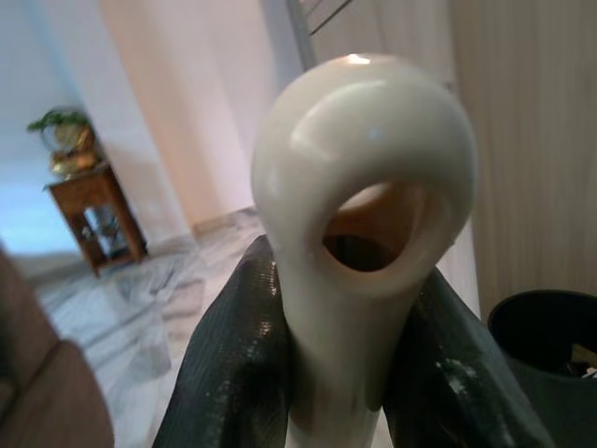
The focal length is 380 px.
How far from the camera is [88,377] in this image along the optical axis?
36.98 inches

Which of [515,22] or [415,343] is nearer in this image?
[415,343]

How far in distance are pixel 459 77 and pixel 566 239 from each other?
55.3cm

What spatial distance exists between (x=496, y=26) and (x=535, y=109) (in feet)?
0.703

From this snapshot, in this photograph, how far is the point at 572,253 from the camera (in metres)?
1.043

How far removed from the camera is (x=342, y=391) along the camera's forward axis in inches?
2.63

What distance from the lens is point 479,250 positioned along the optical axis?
0.987 metres

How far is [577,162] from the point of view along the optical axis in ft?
3.098

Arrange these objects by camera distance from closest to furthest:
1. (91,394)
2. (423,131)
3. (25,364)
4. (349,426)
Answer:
(423,131), (349,426), (25,364), (91,394)

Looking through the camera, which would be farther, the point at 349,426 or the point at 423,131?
the point at 349,426

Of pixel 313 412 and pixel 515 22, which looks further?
pixel 515 22

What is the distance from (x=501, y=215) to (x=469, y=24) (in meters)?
0.456

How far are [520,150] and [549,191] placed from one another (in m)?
0.149

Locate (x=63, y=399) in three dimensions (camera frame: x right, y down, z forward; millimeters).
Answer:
(-540, 403, 852)

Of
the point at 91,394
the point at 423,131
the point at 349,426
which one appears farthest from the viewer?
the point at 91,394

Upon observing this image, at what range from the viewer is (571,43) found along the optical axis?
0.856m

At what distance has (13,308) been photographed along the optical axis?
80.5 centimetres

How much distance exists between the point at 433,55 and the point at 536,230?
526 mm

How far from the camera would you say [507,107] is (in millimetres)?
872

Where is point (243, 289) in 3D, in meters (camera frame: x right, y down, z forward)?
(-0.010, 0.011, 0.063)

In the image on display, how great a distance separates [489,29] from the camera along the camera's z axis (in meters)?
0.818

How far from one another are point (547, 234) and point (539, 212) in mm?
77

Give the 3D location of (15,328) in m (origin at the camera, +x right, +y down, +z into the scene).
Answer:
(-0.609, 0.225, 0.798)
